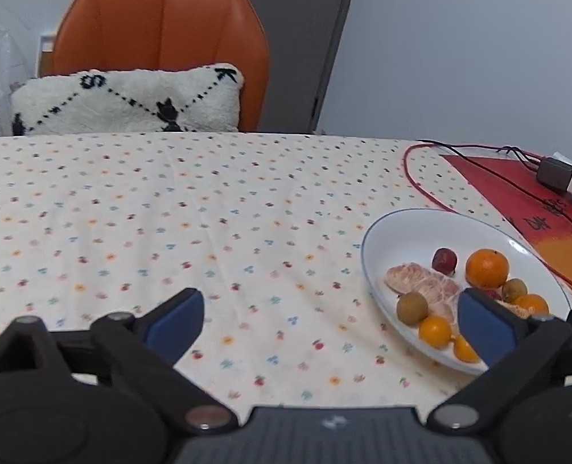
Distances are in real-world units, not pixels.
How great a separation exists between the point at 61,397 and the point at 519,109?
119.7 centimetres

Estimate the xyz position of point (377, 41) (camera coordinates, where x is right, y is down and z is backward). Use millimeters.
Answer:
(368, -791, -1601)

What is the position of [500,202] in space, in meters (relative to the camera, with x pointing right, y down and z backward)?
(0.307, -0.039, -0.551)

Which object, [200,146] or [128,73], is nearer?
[200,146]

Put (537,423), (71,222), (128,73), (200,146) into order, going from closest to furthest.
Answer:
1. (537,423)
2. (71,222)
3. (200,146)
4. (128,73)

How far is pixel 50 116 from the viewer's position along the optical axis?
0.650 metres

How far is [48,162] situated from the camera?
41.5cm

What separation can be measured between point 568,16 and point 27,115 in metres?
1.224

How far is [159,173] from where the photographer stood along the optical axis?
440mm

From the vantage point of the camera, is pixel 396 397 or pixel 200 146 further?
pixel 200 146

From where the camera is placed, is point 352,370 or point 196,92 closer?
point 352,370

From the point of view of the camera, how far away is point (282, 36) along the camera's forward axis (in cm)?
180.9

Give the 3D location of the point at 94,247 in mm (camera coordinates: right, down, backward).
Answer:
(-164, 16, -335)

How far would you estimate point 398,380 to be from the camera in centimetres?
28.2

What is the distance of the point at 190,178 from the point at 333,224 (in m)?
0.161

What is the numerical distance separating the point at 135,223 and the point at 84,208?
0.184 feet

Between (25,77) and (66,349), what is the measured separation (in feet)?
5.645

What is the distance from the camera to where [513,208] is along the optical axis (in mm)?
545

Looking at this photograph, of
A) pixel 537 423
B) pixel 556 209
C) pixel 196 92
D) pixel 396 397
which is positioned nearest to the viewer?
pixel 537 423

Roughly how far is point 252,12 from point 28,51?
4.098 feet

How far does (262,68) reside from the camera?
870mm

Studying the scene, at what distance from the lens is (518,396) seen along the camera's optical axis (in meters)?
0.064

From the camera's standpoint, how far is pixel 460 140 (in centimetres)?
122.1
